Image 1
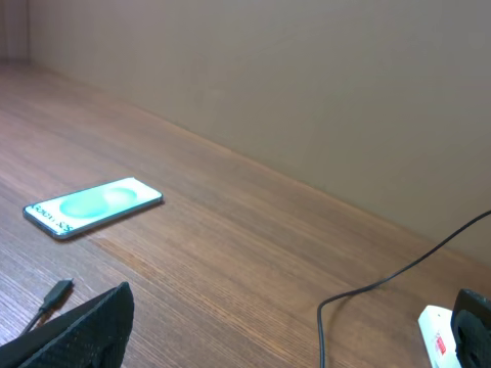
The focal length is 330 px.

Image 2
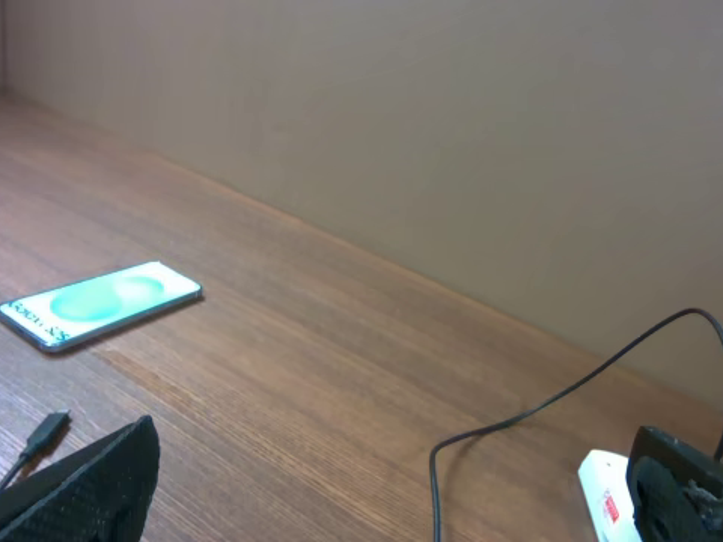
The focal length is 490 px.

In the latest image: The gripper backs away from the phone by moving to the right.
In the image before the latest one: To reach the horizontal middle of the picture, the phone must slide right.
